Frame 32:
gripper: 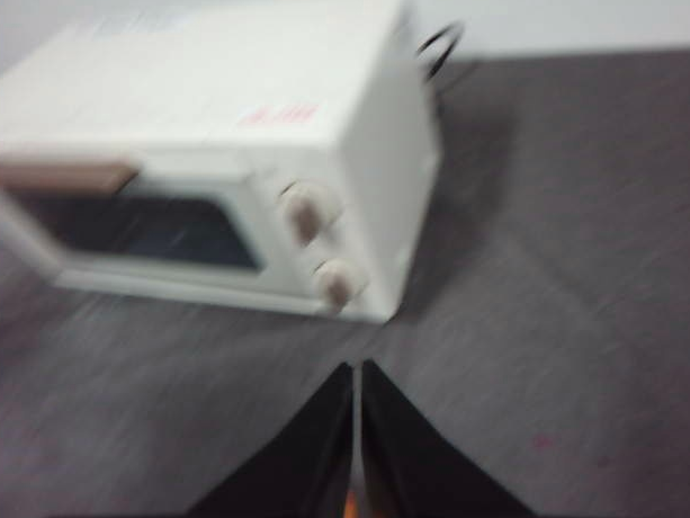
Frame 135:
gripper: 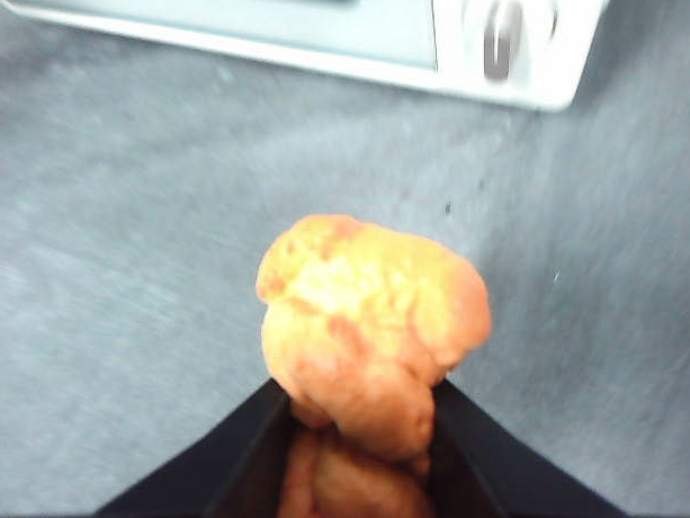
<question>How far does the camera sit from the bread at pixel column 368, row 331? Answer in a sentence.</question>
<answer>The bread at pixel column 368, row 331 lies at roughly 3.7 inches from the camera.</answer>
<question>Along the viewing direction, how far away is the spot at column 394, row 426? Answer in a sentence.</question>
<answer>The range from the camera to the spot at column 394, row 426 is 3.4 inches.</answer>
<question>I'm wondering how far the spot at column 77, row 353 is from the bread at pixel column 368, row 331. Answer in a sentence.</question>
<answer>The straight-line distance between the bread at pixel column 368, row 331 and the spot at column 77, row 353 is 9.7 inches.</answer>
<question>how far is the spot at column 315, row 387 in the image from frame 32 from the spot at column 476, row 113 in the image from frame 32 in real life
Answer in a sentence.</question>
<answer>Between the spot at column 476, row 113 in the image from frame 32 and the spot at column 315, row 387 in the image from frame 32, the distance is 14.8 inches.</answer>
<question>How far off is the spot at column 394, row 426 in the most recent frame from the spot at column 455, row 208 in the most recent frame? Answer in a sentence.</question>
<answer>Between the spot at column 455, row 208 in the most recent frame and the spot at column 394, row 426 in the most recent frame, the distance is 7.7 inches.</answer>
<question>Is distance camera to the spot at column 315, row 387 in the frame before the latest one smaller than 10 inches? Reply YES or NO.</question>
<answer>NO</answer>
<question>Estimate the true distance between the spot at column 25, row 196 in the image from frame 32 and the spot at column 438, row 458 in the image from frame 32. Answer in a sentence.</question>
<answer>Between the spot at column 25, row 196 in the image from frame 32 and the spot at column 438, row 458 in the image from frame 32, the distance is 18.7 inches.</answer>
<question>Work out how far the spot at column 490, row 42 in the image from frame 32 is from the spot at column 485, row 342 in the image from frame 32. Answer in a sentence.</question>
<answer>Measured point to point, the spot at column 490, row 42 in the image from frame 32 and the spot at column 485, row 342 in the image from frame 32 are 17.7 inches apart.</answer>
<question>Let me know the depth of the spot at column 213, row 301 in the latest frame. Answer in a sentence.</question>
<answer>The camera sees the spot at column 213, row 301 in the latest frame at a depth of 10.9 inches.</answer>
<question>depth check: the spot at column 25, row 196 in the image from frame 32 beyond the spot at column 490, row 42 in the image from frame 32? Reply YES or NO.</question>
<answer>NO</answer>
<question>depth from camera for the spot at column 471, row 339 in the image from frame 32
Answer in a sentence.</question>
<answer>From where the picture was taken, the spot at column 471, row 339 in the image from frame 32 is about 15.8 inches away.</answer>
